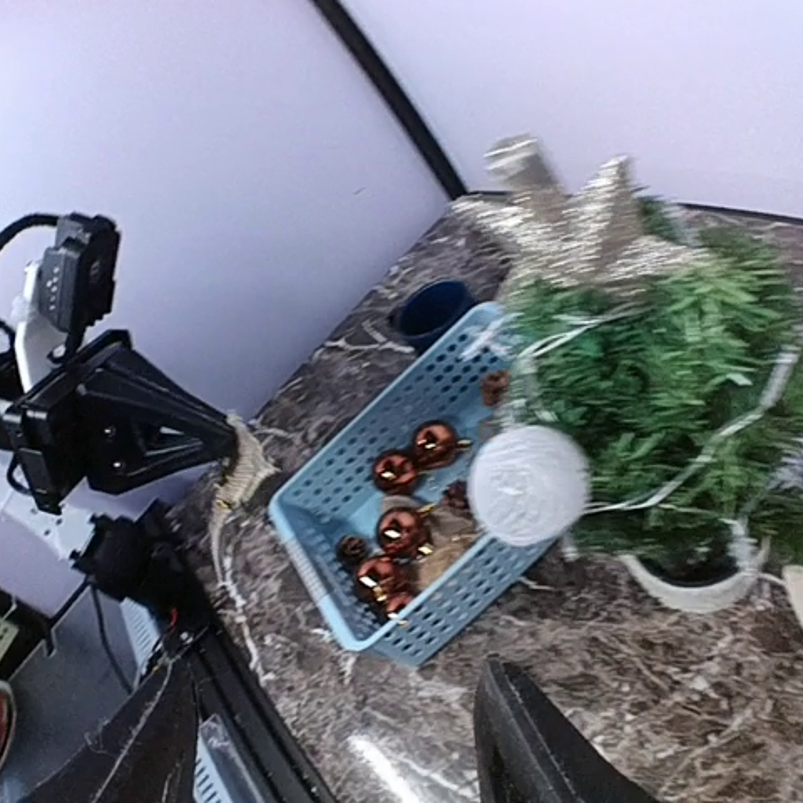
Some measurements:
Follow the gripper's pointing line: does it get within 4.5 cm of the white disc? No
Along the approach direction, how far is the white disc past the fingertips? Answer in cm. 11.4 cm
